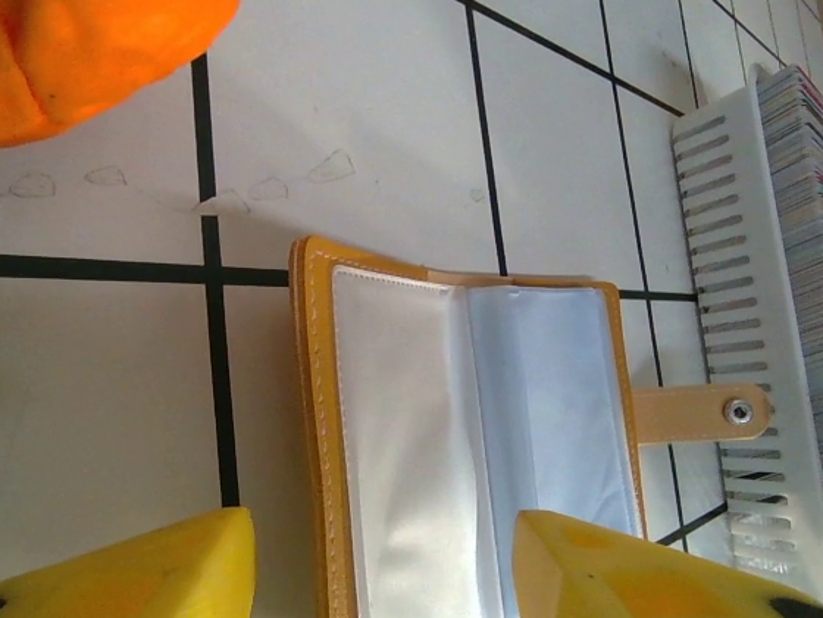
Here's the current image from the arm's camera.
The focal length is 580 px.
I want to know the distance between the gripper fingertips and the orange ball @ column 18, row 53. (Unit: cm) 8.3 centimetres.
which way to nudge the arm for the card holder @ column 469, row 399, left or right Right.
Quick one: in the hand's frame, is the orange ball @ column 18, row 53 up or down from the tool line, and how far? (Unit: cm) Up: 7.1 centimetres.
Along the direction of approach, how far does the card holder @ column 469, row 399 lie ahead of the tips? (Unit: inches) 2.4 inches.
